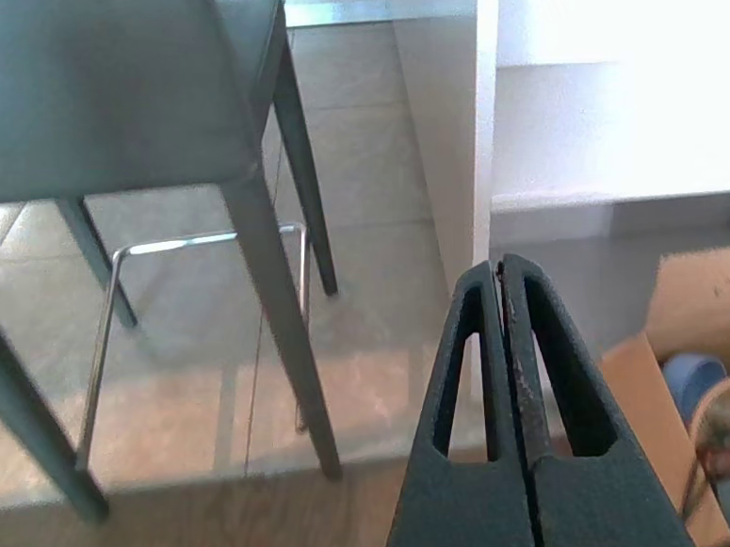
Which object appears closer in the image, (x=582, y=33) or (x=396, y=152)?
(x=582, y=33)

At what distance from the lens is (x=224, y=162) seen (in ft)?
1.896

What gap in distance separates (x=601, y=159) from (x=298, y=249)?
0.778 meters

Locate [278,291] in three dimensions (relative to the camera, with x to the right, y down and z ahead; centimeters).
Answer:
(-9.1, 2.1, 68.2)

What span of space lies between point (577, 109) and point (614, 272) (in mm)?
355

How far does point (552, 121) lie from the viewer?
74.0 cm

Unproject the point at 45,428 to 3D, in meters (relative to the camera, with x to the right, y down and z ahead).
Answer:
(-0.392, 0.195, 0.806)

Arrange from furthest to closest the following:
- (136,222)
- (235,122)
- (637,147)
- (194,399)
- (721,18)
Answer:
(136,222) → (194,399) → (721,18) → (637,147) → (235,122)

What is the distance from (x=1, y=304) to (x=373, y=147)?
2.946ft

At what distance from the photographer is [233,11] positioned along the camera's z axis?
80.5 centimetres

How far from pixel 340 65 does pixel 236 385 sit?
1.285 m

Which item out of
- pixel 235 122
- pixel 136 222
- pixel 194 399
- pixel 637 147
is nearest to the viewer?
pixel 235 122

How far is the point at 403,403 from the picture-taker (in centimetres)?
100.8

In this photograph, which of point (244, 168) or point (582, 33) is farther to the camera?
point (582, 33)

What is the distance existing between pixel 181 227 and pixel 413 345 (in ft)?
2.125

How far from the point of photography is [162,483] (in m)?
0.957

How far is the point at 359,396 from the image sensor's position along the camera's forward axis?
103.1cm

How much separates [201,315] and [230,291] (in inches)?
3.06

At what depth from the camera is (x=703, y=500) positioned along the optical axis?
1.924 feet

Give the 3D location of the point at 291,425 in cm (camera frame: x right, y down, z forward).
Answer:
(-11.6, 24.9, 100.4)

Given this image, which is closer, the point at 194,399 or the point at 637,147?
the point at 637,147

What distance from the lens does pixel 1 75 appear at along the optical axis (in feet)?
1.689

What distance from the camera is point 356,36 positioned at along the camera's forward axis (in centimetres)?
219.3
